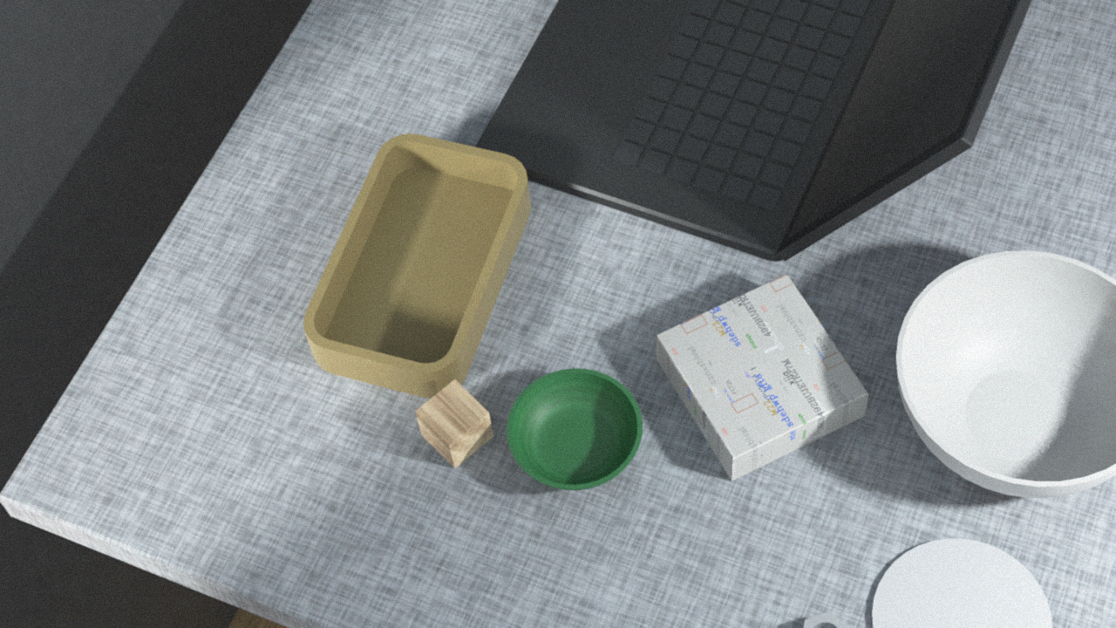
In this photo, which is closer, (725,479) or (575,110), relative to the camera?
(725,479)

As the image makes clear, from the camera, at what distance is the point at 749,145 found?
1.20 metres

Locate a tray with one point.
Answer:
[418,265]

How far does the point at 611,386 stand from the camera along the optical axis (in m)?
1.10

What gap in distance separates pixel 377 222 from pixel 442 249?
4.8 centimetres

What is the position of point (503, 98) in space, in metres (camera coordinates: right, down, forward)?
(-0.036, -0.144, 1.234)

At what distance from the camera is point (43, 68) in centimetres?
123.9

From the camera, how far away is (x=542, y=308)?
1160 mm

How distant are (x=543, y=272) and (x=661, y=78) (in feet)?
0.53

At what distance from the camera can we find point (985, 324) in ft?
3.65

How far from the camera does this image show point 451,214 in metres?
1.20

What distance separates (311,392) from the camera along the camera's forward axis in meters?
1.14

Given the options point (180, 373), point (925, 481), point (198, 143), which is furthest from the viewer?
point (198, 143)

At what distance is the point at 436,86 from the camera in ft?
4.12

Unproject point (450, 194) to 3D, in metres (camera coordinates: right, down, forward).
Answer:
(-0.070, -0.078, 1.206)

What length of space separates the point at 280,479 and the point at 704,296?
284 mm

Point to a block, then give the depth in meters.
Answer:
(454,423), 1.087 meters

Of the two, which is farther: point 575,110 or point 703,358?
point 575,110
